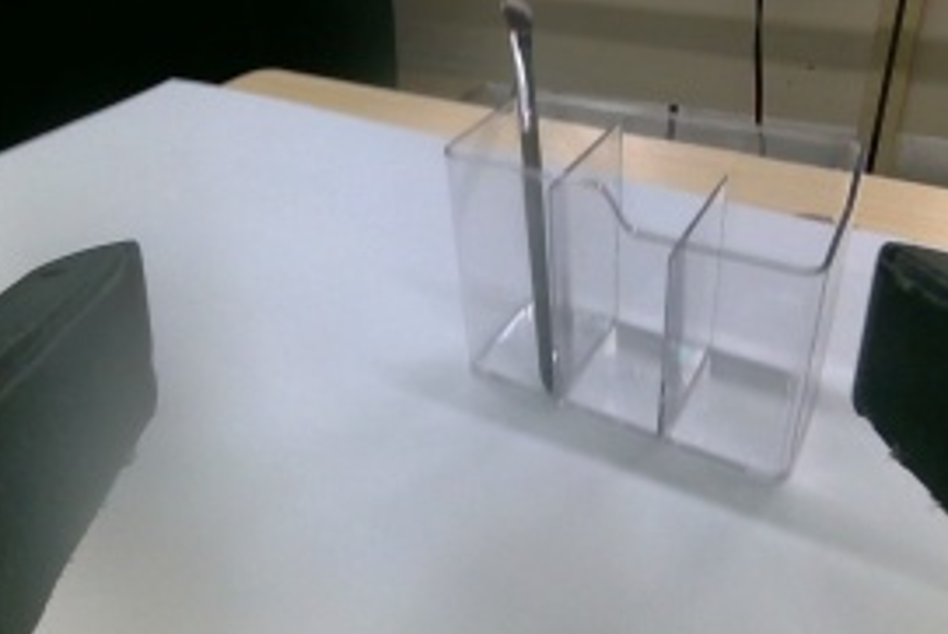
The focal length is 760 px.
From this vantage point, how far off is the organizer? The camera depth at the organizer is 276 mm.
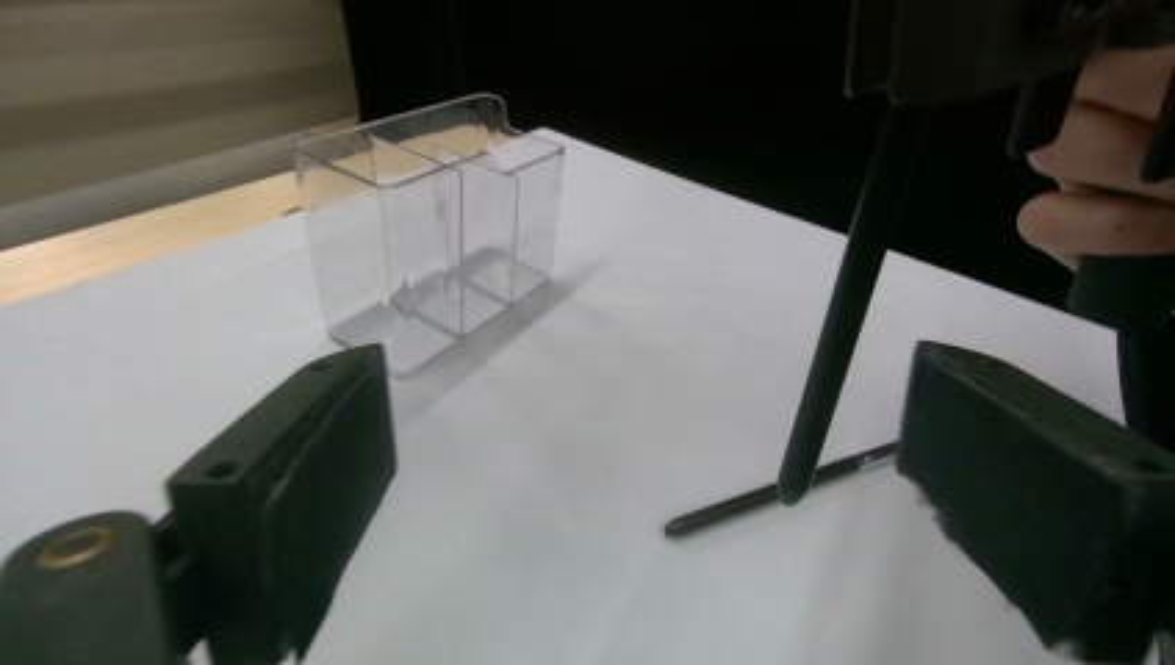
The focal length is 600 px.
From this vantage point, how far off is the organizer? The camera depth at the organizer is 238 mm.
